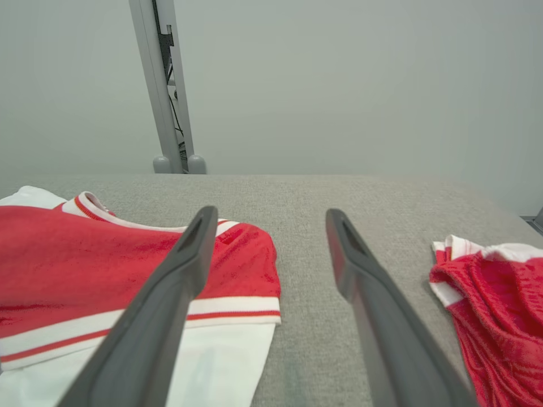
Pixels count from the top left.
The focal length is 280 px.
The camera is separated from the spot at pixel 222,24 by 0.49 m.
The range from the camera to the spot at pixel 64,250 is 0.16 m.
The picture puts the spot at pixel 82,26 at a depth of 0.48 m.
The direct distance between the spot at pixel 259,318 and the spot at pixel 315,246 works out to 0.08 m.
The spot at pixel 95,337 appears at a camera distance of 0.16 m.
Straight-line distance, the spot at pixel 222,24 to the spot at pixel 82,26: 0.24 m.
